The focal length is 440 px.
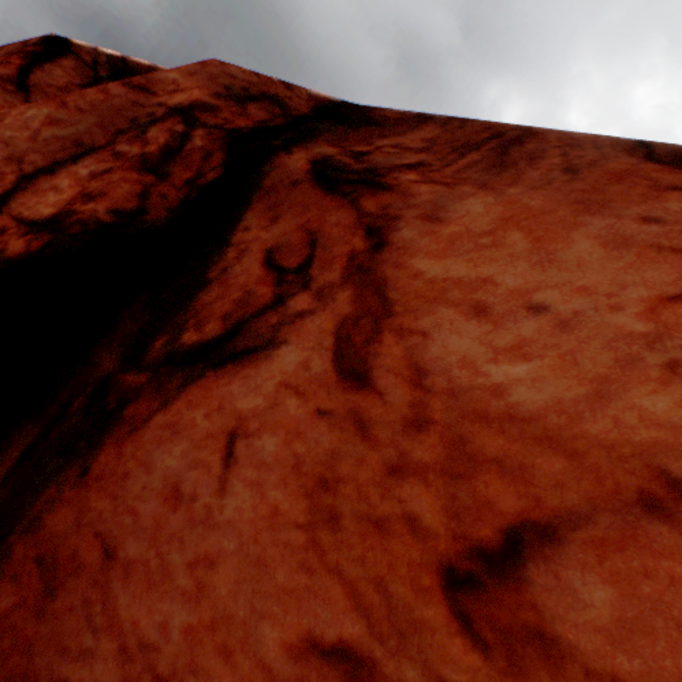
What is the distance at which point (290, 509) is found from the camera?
9.84 feet

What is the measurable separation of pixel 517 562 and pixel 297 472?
4.82 ft

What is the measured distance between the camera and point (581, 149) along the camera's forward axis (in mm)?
4183

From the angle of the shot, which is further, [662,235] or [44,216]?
[44,216]

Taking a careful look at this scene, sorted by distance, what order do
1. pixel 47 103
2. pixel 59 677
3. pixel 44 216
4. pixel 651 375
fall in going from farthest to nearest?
pixel 47 103
pixel 44 216
pixel 59 677
pixel 651 375

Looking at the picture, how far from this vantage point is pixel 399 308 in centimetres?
348

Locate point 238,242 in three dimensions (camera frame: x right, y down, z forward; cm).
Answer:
(-112, -106, 468)

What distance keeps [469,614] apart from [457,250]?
255 cm

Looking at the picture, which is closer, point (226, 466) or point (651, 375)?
point (651, 375)

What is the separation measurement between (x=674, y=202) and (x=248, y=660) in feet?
14.5

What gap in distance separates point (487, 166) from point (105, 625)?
4.97 metres

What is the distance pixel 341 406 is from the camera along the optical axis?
324 cm

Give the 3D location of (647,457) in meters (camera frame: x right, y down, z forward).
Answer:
(1.70, 0.65, 2.55)

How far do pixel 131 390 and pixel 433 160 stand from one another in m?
3.77

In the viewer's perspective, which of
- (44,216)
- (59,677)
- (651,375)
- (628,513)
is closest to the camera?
(628,513)

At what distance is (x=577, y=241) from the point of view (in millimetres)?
3473

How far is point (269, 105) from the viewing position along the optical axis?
5.10 meters

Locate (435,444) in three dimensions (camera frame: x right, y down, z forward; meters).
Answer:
(0.60, 0.67, 2.87)

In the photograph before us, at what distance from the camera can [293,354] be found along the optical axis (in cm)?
364

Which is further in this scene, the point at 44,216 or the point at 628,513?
the point at 44,216

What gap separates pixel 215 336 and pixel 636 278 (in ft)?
11.2

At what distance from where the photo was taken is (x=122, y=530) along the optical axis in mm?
3433

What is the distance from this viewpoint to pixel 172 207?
15.7 feet
